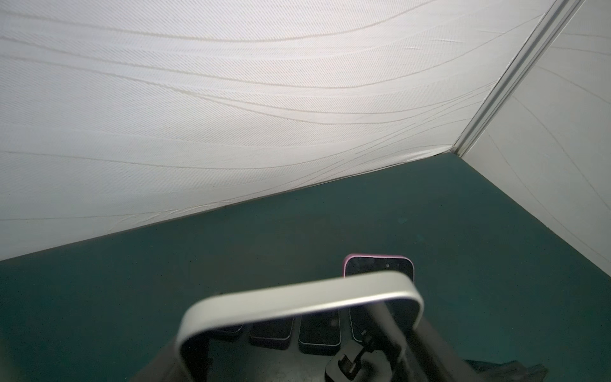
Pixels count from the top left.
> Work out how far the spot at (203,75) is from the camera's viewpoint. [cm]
26.1
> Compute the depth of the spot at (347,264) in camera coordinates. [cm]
20.3
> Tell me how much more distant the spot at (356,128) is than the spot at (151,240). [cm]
6.8
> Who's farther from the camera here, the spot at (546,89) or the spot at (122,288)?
spot at (546,89)
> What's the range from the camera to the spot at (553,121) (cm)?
46.3
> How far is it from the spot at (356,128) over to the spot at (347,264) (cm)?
29.2
